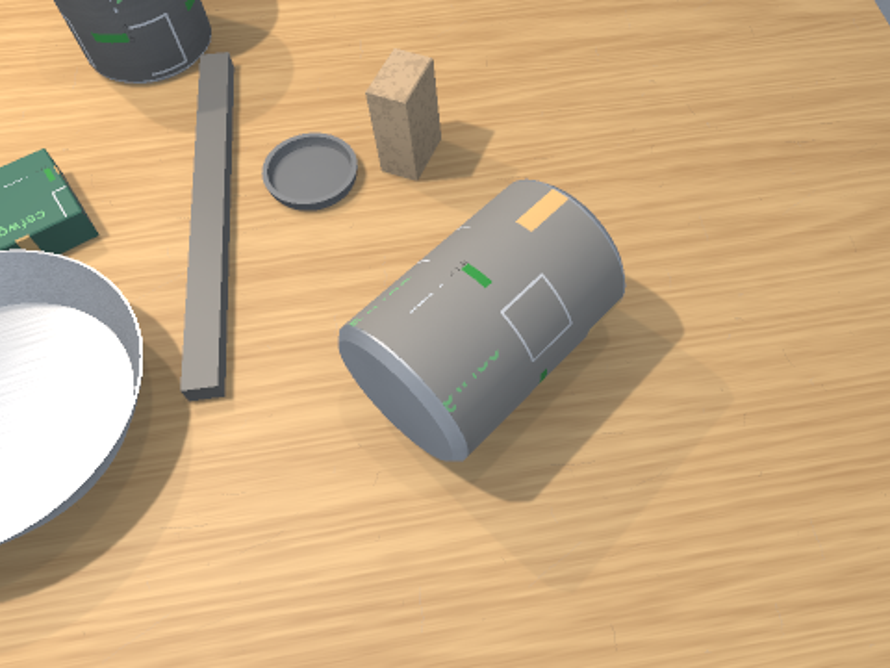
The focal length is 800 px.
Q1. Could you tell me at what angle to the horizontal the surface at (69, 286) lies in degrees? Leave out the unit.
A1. 62

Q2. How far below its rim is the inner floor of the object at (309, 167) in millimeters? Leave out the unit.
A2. 6

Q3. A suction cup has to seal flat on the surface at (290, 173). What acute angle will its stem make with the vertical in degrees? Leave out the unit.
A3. 0

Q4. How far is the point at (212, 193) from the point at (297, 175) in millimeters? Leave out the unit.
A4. 45

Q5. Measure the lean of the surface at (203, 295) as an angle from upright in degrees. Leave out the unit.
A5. 90

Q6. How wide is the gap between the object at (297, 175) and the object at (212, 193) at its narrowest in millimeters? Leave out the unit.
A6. 19

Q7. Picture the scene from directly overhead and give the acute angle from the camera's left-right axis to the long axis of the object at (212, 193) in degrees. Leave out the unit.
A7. 84

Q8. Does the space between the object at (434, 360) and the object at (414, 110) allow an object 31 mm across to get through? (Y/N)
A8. Y

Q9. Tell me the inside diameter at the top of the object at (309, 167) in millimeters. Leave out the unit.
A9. 45

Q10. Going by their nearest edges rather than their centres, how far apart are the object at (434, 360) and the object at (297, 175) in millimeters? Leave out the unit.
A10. 89

